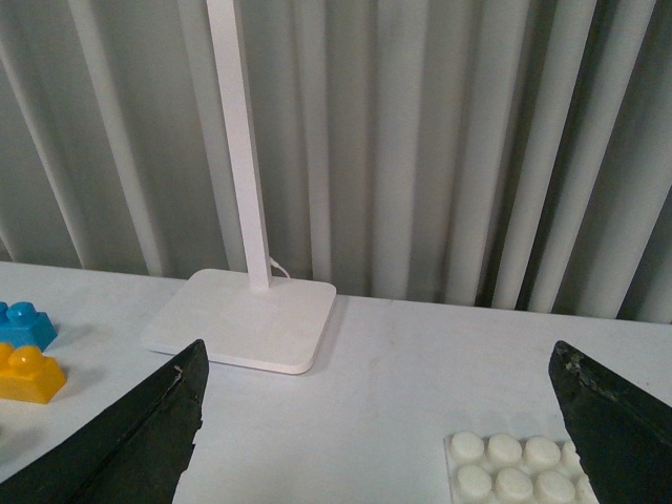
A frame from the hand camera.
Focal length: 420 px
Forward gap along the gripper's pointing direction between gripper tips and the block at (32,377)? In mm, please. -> 211 mm
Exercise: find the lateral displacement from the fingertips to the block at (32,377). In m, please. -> left 0.303 m
